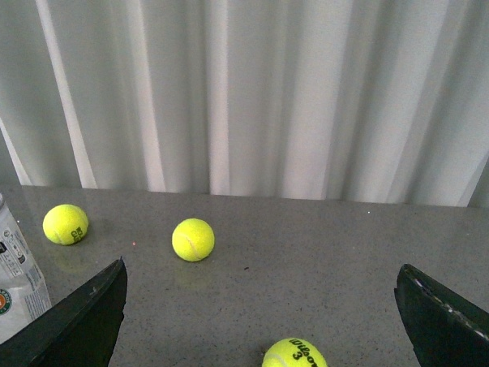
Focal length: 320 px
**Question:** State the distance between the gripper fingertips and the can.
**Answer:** 264 mm

